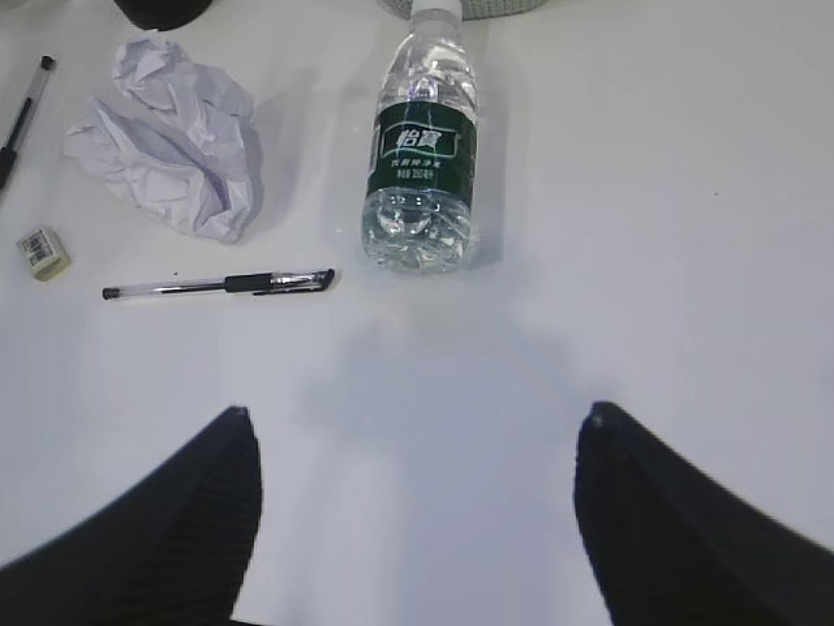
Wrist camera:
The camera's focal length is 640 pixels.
Determine if the end effector, advanced 0.4 m along its pointing direction, would still be short of the bottle. Answer: No.
How far forward, along the gripper's axis, is the eraser from the tips of the jaws, in m? Answer: 0.30 m.
What's the left-right separation from the fingertips to the eraser, in m? Answer: Left 0.24 m.
